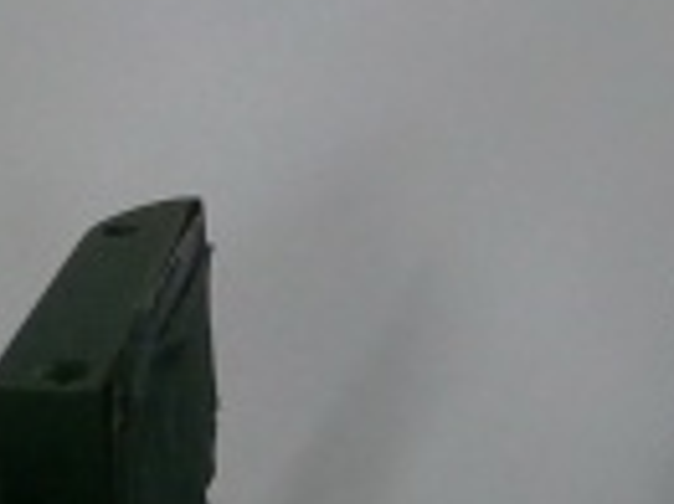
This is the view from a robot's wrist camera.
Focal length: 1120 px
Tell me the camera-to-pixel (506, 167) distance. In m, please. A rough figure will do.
0.18 meters
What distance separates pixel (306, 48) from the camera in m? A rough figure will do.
0.18 meters
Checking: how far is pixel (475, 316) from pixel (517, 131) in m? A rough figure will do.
0.03 meters
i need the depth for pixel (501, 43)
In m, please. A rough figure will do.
0.19 meters
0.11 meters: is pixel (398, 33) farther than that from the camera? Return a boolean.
True
